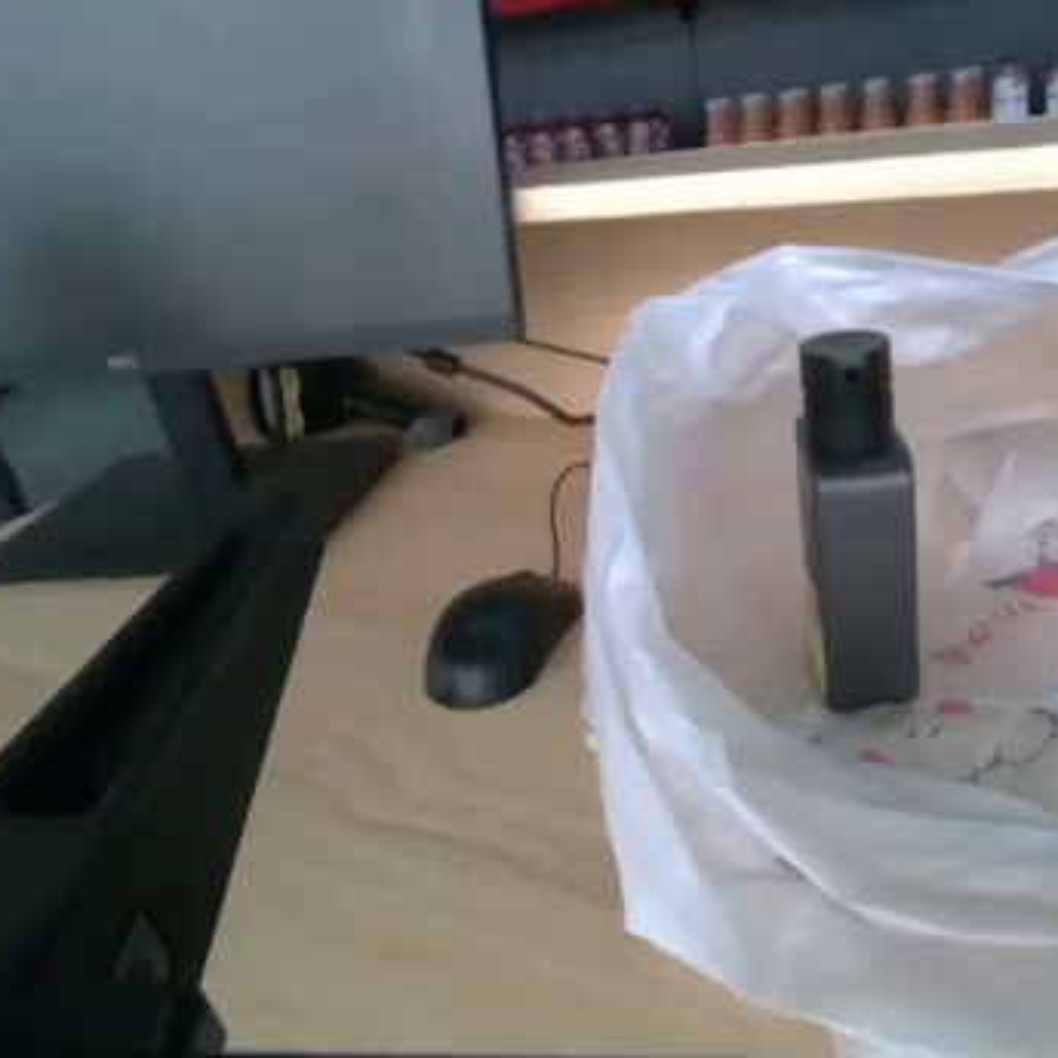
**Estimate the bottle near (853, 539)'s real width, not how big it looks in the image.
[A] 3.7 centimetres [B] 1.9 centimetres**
[A]

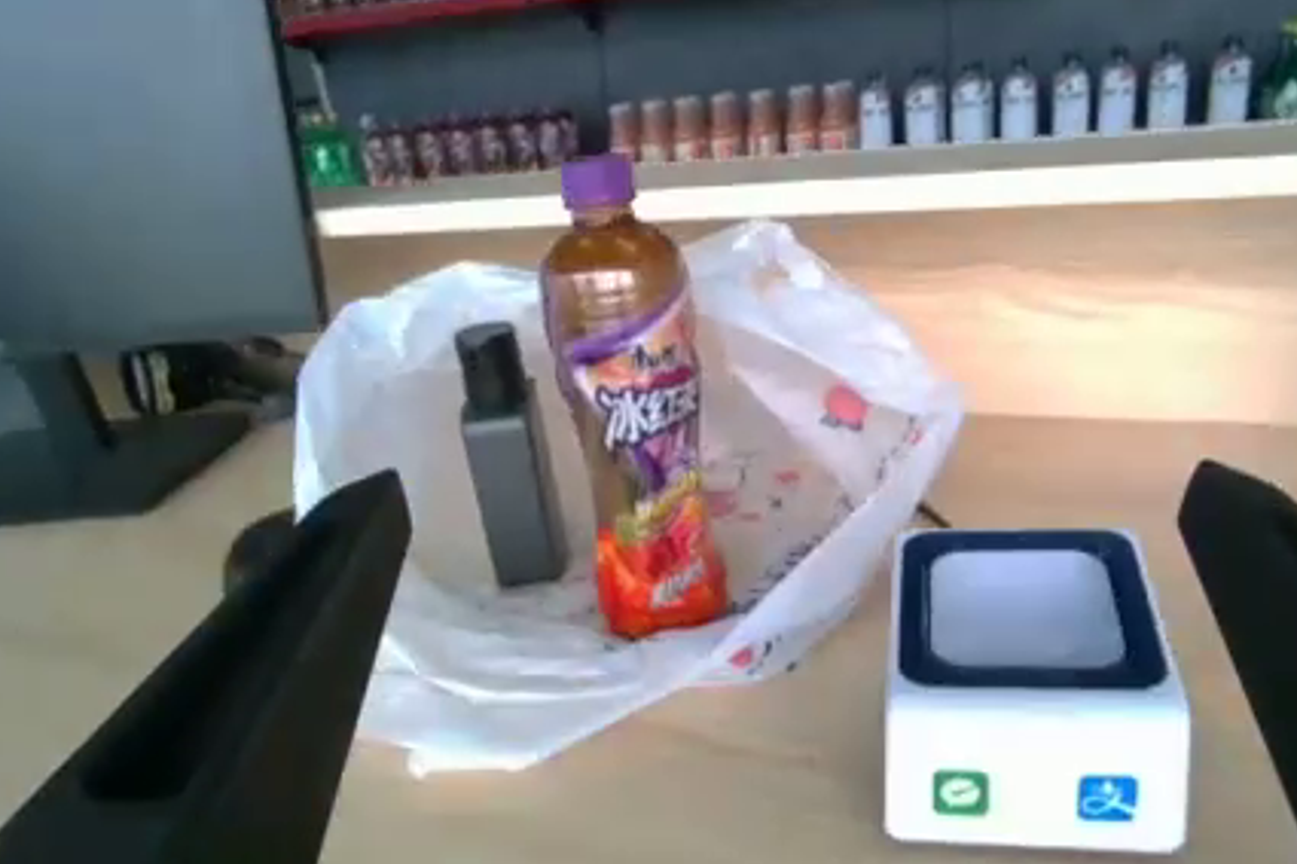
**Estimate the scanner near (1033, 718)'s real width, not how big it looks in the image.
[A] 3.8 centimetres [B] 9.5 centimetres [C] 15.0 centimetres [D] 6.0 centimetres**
[B]

